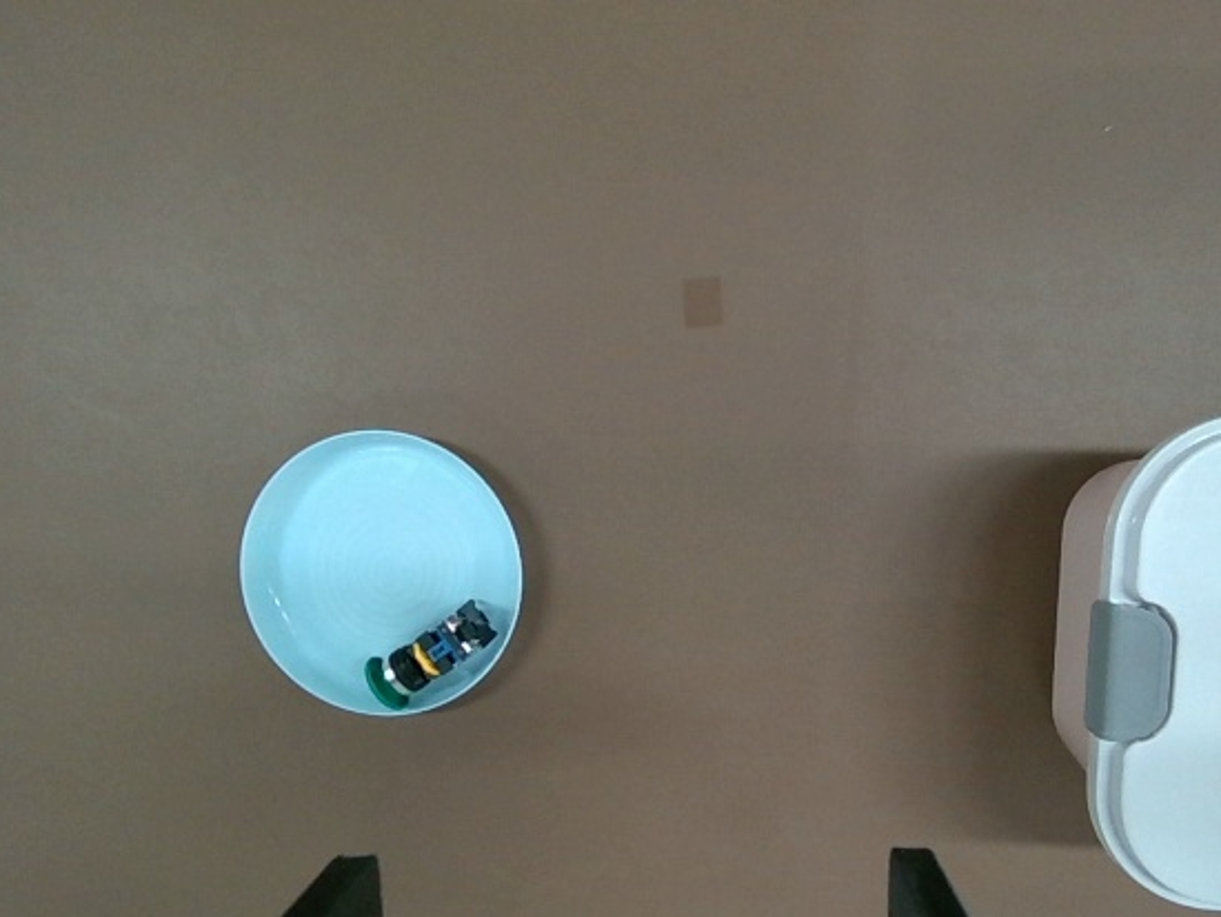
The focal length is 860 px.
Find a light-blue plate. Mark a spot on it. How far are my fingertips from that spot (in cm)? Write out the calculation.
Where the fingertips would meet: pixel (641, 867), depth ≈ 16.4 cm
Light-blue plate: pixel (374, 531), depth ≈ 56.0 cm
Ahead = object depth - fingertip depth = 56.0 - 16.4 = 39.6 cm
Right of the fingertips ≈ -19.9 cm
Down from the fingertips ≈ -6.9 cm
Distance = √(ahead² + right² + down²) = √(39.6² + (-19.9)² + (-6.9)²) = 44.9 cm
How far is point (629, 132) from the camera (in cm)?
52.4
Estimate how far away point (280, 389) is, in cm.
55.4
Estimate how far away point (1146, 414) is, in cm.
52.5
